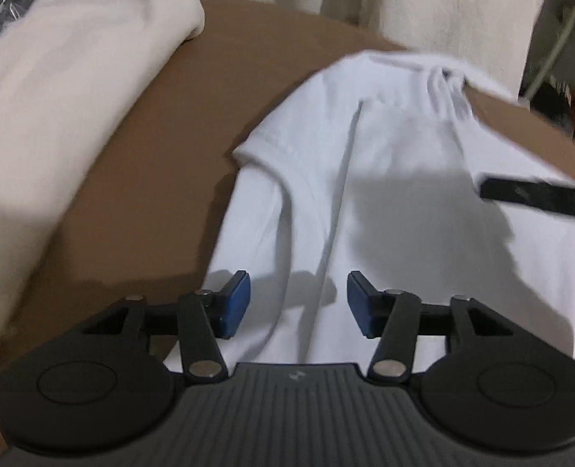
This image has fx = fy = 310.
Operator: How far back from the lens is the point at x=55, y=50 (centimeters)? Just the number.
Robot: 15.5
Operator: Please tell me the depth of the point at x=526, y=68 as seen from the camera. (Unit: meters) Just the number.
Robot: 0.702
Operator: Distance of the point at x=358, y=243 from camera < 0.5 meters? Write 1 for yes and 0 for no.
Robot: 1
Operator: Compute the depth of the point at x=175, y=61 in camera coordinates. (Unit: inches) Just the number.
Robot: 10.9
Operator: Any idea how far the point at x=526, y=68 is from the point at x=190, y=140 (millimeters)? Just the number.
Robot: 1102
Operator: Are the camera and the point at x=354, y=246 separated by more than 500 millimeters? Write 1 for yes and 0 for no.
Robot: 0
